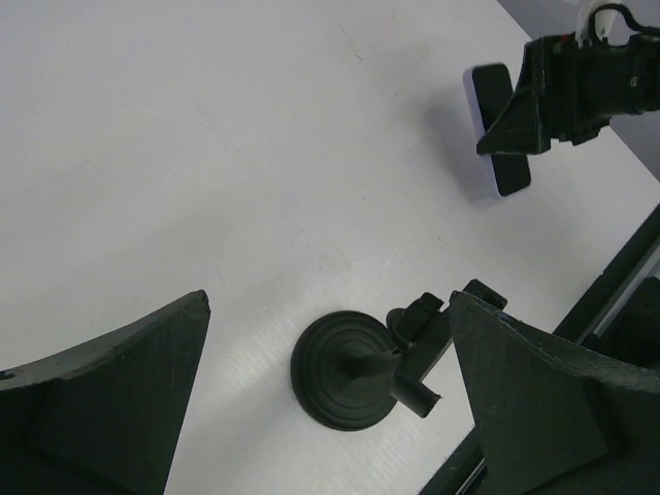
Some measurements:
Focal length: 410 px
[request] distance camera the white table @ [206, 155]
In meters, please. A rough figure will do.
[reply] 0.42 m
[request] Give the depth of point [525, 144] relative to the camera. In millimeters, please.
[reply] 397 mm
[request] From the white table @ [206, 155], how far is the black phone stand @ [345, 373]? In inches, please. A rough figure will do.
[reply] 10 in
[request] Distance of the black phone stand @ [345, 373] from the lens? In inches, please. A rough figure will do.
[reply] 15 in
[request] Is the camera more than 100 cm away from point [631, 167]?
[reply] no
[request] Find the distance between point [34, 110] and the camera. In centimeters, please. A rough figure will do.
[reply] 39 cm
